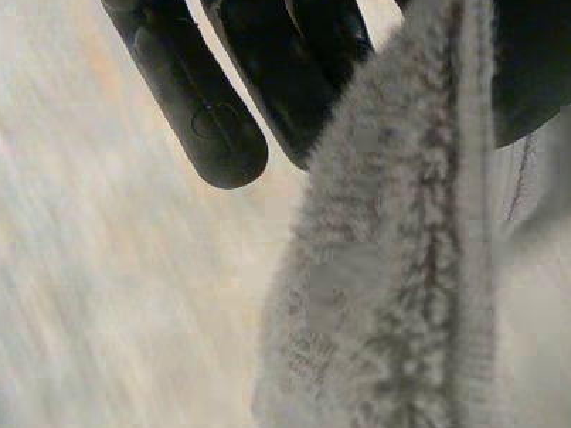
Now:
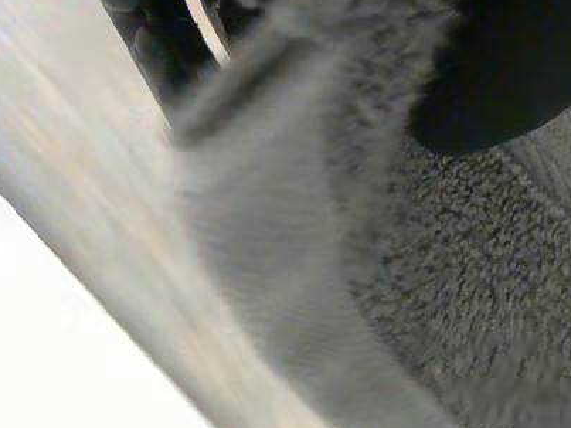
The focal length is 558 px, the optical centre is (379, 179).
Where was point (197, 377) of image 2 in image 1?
out of view
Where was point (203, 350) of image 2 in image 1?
out of view
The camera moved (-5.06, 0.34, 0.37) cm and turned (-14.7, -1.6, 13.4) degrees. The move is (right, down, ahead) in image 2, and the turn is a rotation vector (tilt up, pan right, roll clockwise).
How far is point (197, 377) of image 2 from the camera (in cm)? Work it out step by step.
In image 1: out of view, so can't triangulate
Depth by eye ≈ 57.8 cm
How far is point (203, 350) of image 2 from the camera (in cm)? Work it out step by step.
In image 1: out of view, so can't triangulate
Depth by eye ≈ 57.5 cm
